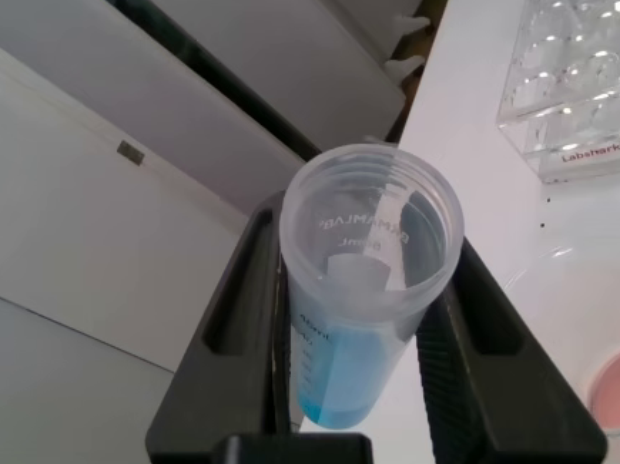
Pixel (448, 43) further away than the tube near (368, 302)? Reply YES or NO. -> YES
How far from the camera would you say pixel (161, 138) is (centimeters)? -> 101.4
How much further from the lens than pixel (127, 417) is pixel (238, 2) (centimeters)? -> 42.0
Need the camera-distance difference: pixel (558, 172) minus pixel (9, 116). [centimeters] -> -36.9
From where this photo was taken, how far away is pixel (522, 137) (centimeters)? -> 31.6
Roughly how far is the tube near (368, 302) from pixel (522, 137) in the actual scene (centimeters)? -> 28.0
